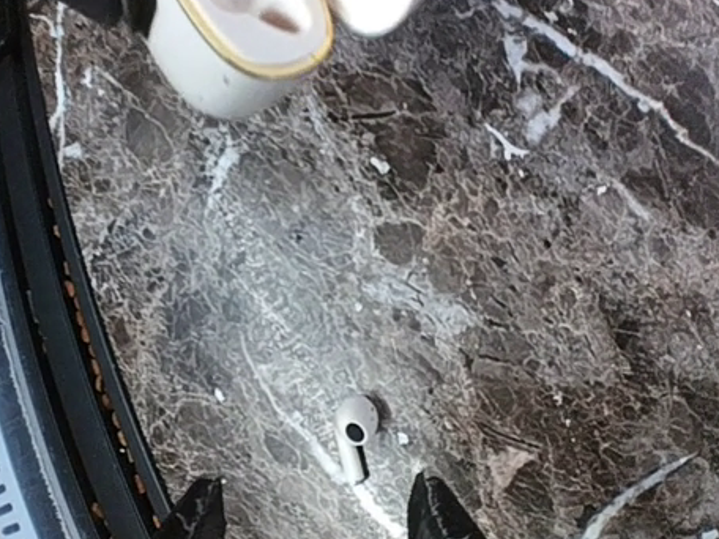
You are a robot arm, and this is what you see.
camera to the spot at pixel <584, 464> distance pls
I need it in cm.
15.9
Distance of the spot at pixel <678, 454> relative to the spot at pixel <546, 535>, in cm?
5.1
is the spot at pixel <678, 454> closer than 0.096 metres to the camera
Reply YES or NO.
NO
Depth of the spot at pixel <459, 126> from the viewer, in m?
0.187
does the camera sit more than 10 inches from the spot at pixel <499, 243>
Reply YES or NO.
NO
